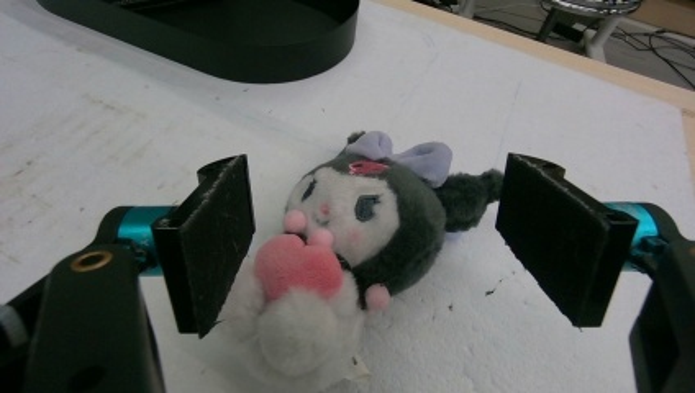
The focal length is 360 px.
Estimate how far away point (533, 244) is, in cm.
9.4
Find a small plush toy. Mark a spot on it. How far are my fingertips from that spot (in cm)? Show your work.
Where the fingertips would meet: pixel (375, 217), depth: about 11.2 cm
Small plush toy: pixel (377, 205), depth: about 13.2 cm
Ahead = object depth - fingertip depth = 13.2 - 11.2 = 2.0 cm
Right of the fingertips: about 0.3 cm
Down from the fingertips: about -0.3 cm
Distance = sqrt(ahead^2 + right^2 + down^2) = sqrt(2.0^2 + 0.3^2 + (-0.3)^2) = 2.0 cm
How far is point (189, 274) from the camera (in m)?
0.071
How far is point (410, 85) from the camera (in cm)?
27.0
